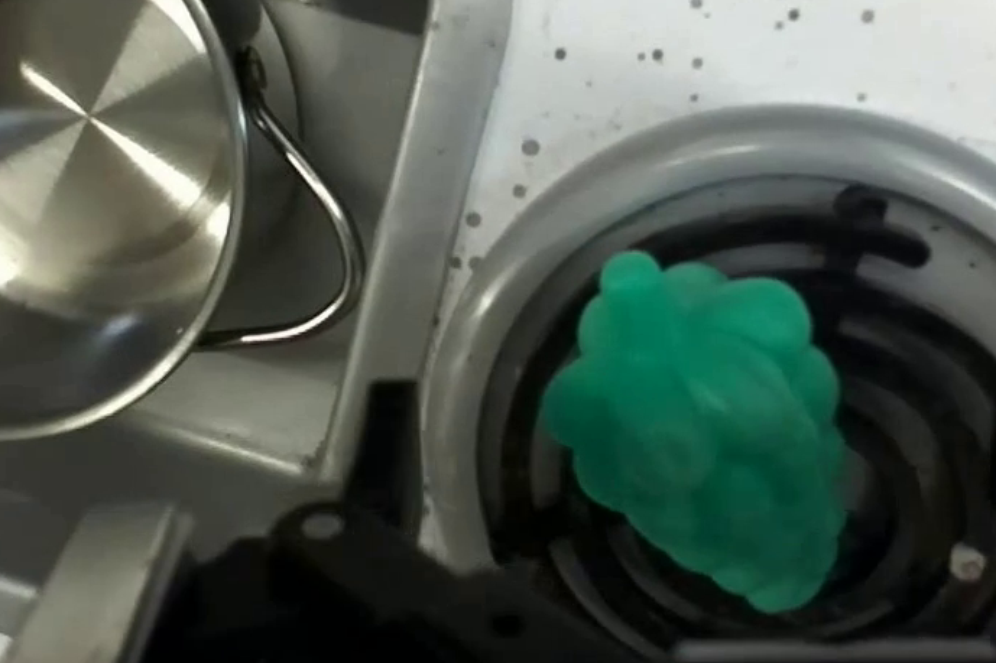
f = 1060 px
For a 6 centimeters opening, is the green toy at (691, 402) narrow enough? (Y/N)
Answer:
Y
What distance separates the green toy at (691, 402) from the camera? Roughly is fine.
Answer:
Looks like 15 centimeters.
